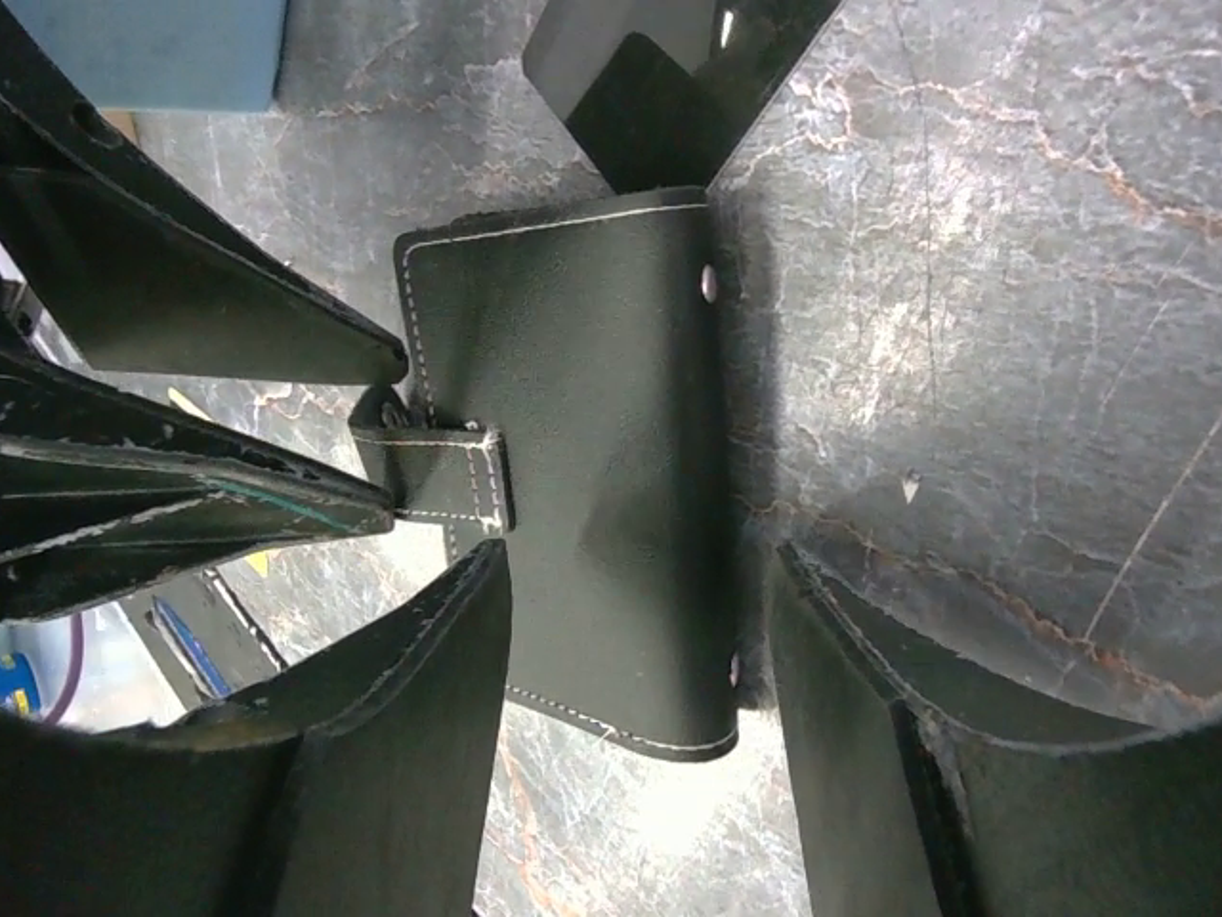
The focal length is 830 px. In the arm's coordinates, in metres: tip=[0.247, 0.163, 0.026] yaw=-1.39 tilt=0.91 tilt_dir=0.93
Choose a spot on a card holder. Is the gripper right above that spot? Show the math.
Card holder: at (587, 440)
Spot straight below the gripper: (650, 548)
Error right in the picture ≈ -0.015 m
Error up in the picture ≈ 0.018 m
Picture right, in the arm's axes = (cos(yaw), sin(yaw)) = (cos(-1.39), sin(-1.39)) = (0.180, -0.984)
Picture up, in the arm's axes = (-sin(yaw), cos(yaw)) = (0.984, 0.180)
Move = error right × picture right + error up × picture up = -0.015 × (0.180, -0.984) + 0.018 × (0.984, 0.180) = (0.015, 0.018) m
Goal = tip + move = (0.247, 0.163) + (0.015, 0.018) = (0.262, 0.181) m
Distance to move = √(0.015² + 0.018²) = 0.023 m
Lined up (within 0.02 m)? 0.023 ≥ 0.02, so no
